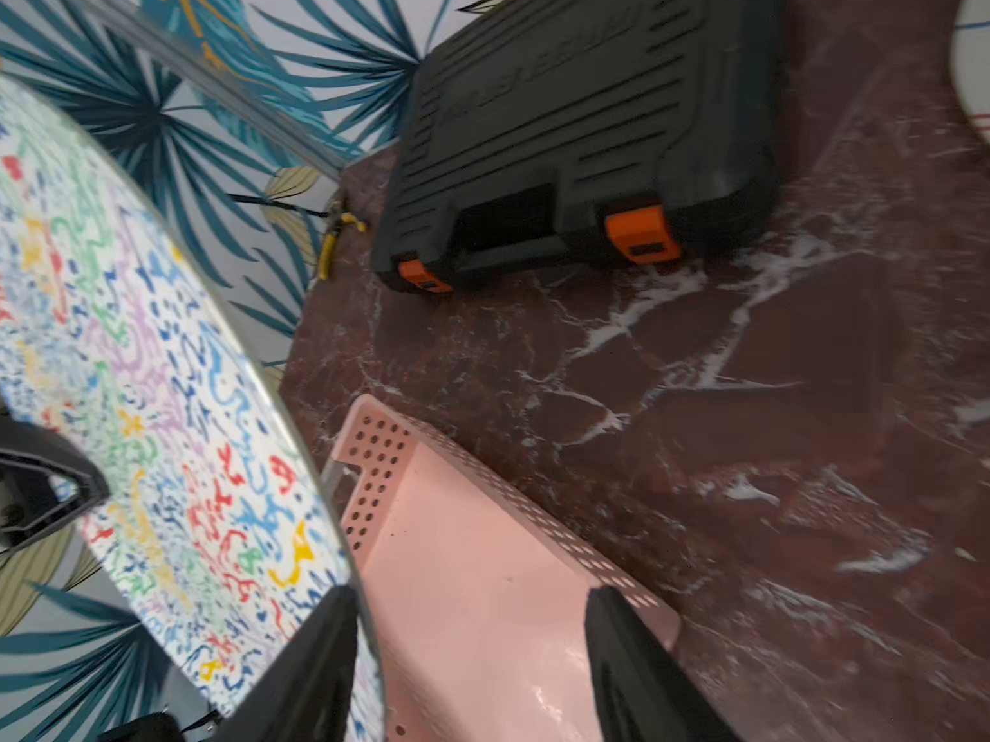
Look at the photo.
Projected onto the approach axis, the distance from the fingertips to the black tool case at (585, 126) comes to 29.1 cm.
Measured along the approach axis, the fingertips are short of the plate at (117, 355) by 6.3 cm.
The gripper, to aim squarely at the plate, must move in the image up.
